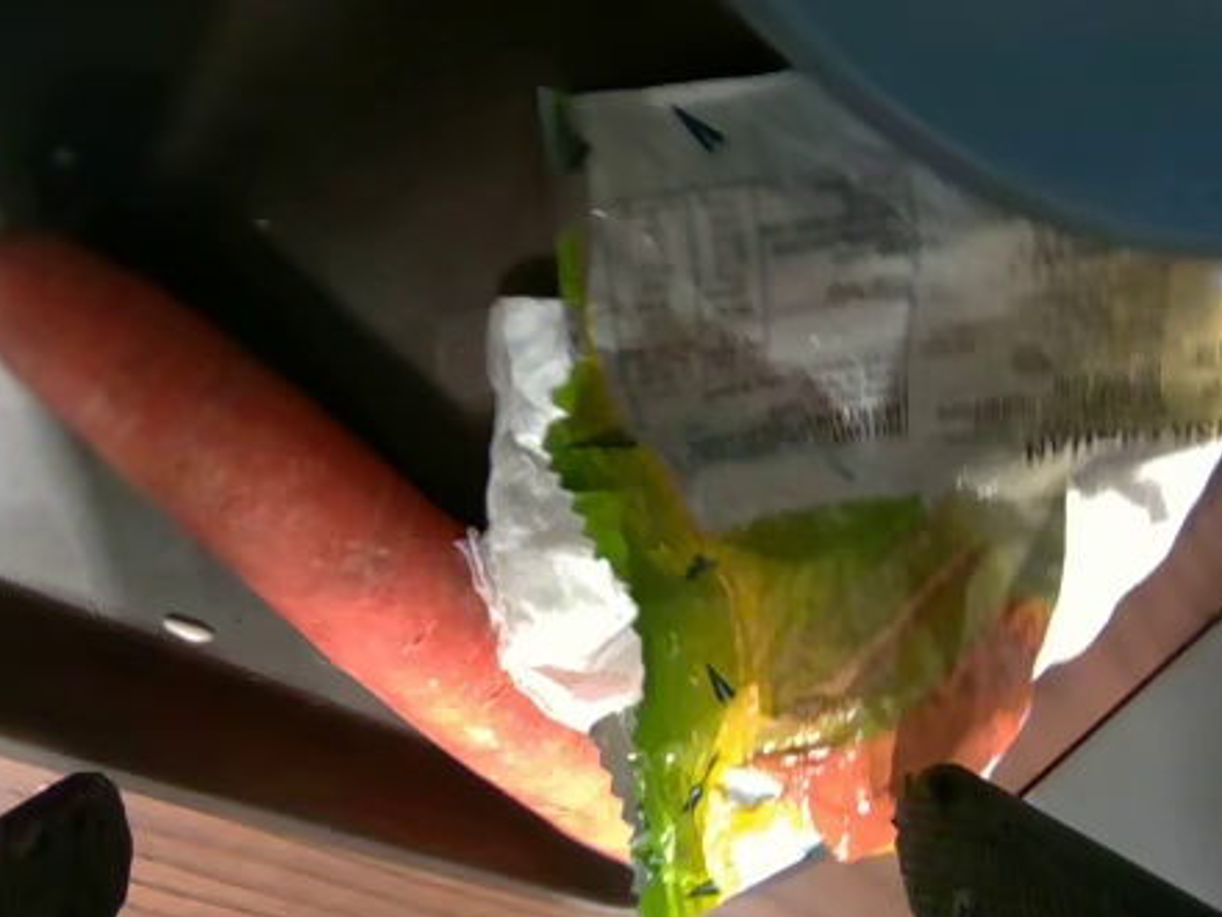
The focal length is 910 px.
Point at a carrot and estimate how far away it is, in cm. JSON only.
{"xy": [204, 426], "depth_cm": 9.2}
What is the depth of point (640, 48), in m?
0.103
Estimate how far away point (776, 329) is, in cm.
10.2
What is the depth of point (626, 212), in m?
0.100
